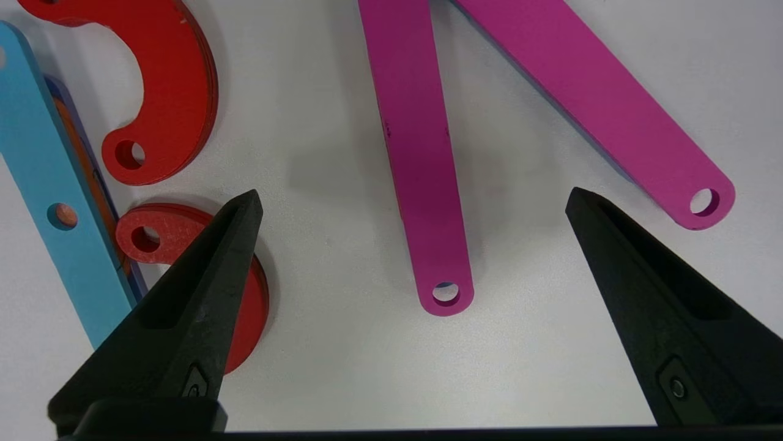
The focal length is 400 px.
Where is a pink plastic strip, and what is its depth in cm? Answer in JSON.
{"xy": [398, 25], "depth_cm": 11.4}
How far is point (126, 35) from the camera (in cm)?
11.7
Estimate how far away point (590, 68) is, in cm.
11.9
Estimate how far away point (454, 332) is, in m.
0.16
